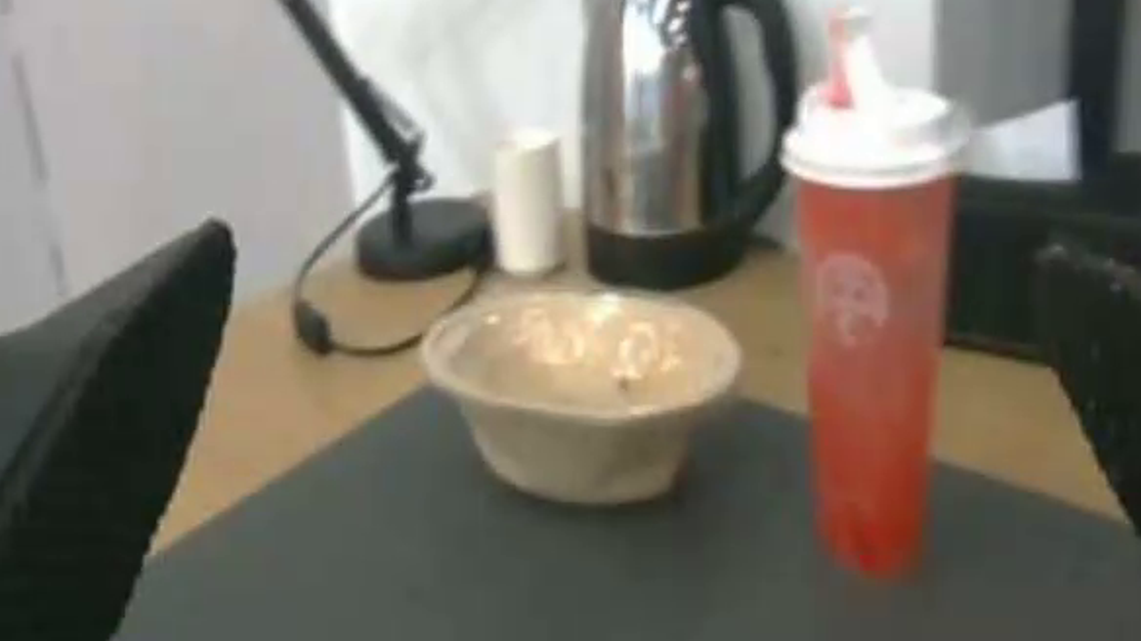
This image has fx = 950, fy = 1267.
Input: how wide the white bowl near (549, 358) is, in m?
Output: 0.161 m
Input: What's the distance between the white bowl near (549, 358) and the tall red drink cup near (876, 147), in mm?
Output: 285 mm
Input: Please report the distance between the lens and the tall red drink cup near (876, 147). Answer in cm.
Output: 45.4 cm
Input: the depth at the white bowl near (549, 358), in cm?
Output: 67.4 cm
